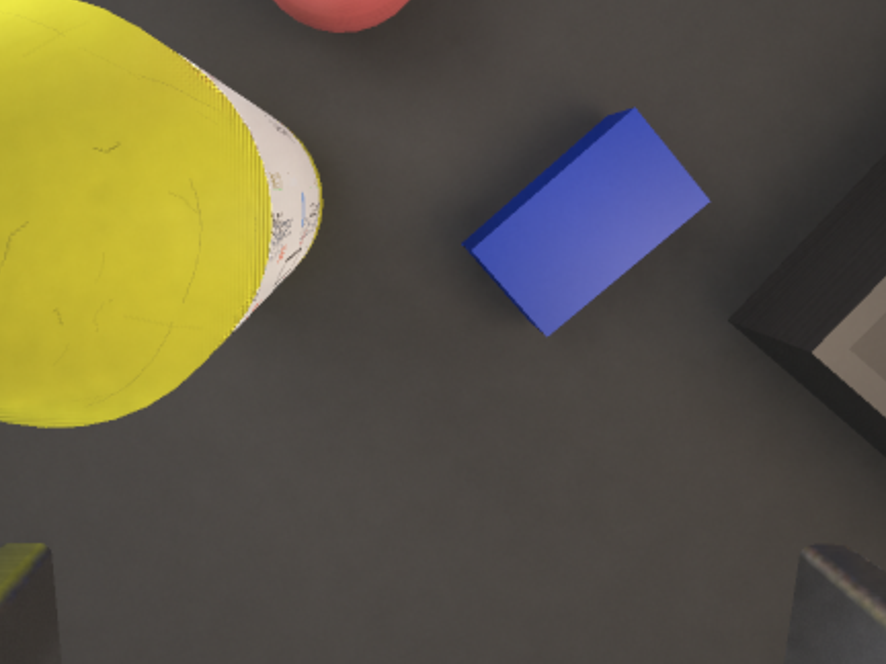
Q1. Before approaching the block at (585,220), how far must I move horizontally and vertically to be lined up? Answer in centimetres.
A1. right: 6, up: 5

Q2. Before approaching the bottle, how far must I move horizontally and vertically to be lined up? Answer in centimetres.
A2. left: 4, up: 6

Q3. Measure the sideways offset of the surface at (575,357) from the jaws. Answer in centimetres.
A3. right: 7

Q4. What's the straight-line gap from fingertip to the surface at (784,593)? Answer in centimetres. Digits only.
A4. 24

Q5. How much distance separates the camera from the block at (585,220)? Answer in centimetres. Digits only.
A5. 21

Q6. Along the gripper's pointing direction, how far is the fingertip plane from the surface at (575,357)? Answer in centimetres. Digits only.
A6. 15

